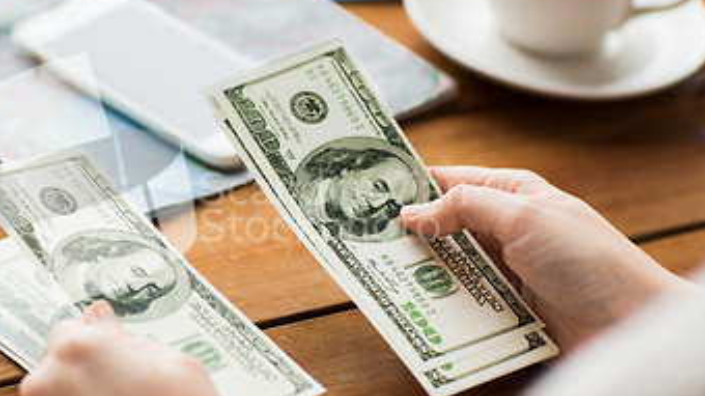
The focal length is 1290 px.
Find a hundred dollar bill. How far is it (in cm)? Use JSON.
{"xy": [23, 347], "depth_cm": 42.2}
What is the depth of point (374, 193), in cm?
46.3
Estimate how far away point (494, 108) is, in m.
0.549
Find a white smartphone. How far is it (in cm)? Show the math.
Location: (139, 65)
Opposite edges: (48, 9), (239, 160)
Apparent size = sqrt((239 - 48)^2 + (160 - 9)^2) = 243 px
True size: about 10.3 cm
Depth = focal length * true size / apparent size = 1290 * 10.3 / 243 = 54.7 cm
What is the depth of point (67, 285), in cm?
42.2
